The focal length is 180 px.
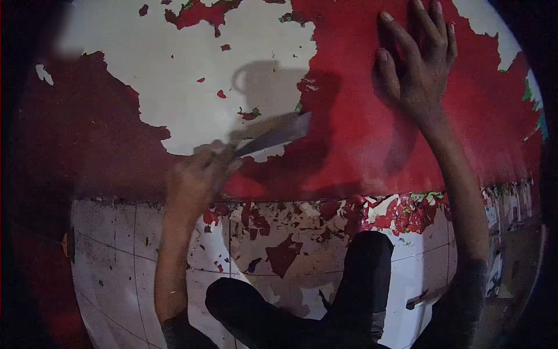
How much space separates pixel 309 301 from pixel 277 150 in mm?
644

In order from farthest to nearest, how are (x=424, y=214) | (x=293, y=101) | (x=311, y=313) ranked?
1. (x=424, y=214)
2. (x=311, y=313)
3. (x=293, y=101)

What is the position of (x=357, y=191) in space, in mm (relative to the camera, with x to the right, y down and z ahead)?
(349, 42, 753)

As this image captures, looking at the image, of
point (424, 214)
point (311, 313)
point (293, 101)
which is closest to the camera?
point (293, 101)

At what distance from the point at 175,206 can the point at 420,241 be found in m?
1.020

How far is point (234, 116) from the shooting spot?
23.4cm

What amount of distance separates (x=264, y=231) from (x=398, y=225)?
0.637m

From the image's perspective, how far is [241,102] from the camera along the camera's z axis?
20.9 cm

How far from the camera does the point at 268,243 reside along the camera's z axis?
0.713m

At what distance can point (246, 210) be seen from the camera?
2.457ft

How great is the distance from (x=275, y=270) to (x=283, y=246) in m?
0.106

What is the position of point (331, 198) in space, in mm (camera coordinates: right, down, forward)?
(226, 73, 757)

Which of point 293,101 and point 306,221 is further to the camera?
point 306,221

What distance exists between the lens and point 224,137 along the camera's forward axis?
280 mm

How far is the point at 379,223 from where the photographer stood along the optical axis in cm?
70.2

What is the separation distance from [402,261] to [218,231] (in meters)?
0.872

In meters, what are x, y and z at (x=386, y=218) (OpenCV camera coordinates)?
(0.498, 0.171, 0.710)

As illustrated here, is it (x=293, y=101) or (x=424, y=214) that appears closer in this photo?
(x=293, y=101)

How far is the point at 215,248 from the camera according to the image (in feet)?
2.320

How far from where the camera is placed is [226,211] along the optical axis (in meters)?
0.747

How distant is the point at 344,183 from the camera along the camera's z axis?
756mm

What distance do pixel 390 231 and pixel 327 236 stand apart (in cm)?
31.7
